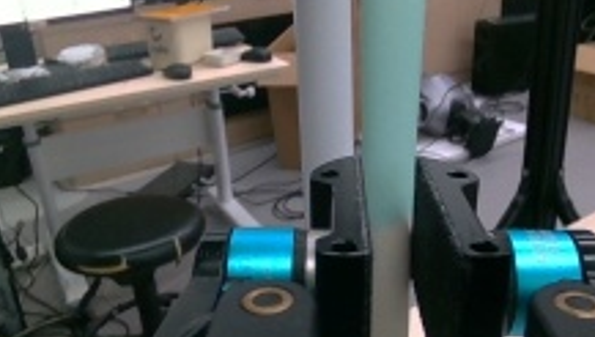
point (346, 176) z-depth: 10.4 centimeters
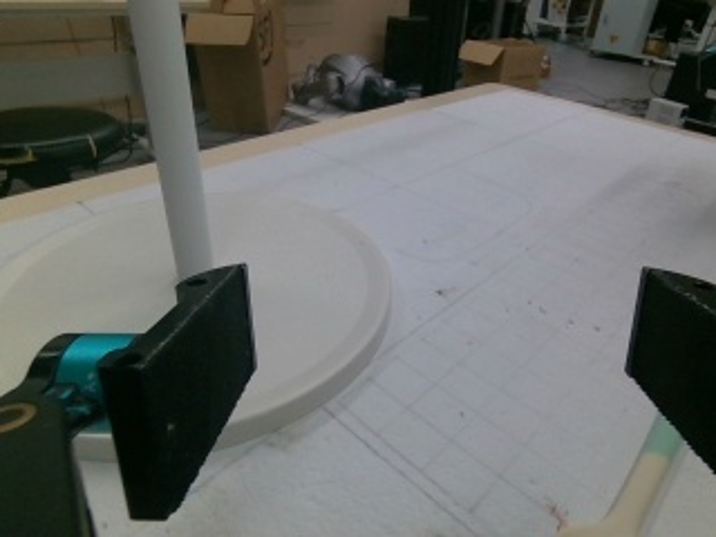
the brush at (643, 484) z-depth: 18.1 centimeters
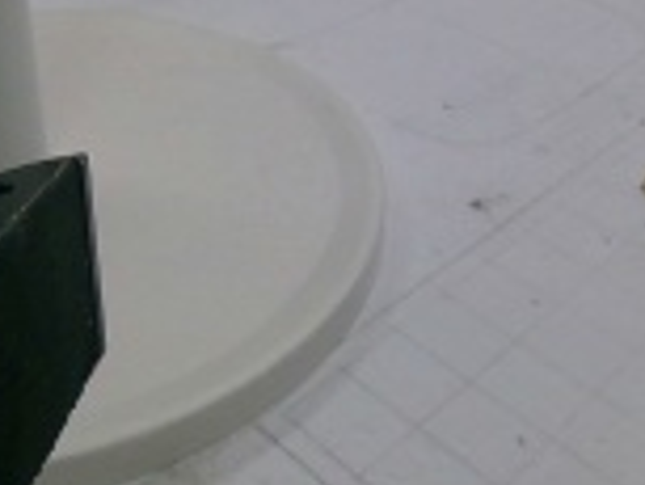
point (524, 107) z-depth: 32.6 centimeters
